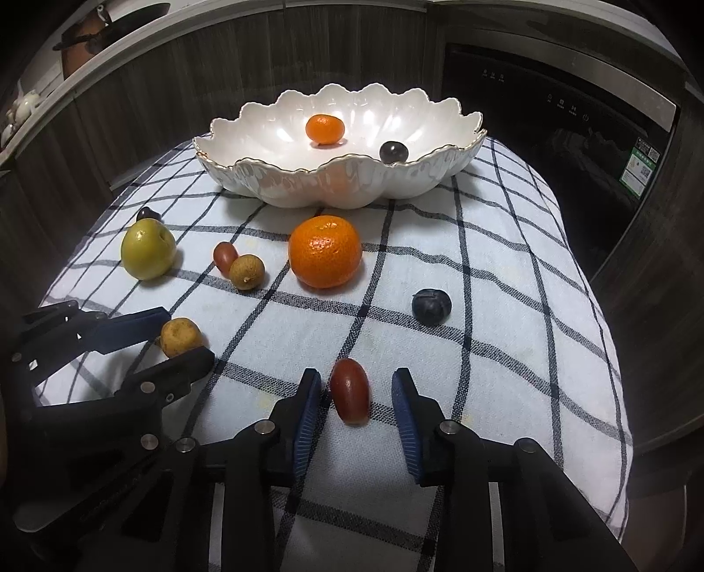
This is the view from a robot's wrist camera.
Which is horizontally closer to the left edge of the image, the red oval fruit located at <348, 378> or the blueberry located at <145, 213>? the blueberry
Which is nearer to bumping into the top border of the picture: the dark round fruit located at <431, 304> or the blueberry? the blueberry
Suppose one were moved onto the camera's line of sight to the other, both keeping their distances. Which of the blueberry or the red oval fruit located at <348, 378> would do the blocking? the red oval fruit
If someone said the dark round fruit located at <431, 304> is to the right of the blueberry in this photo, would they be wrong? no
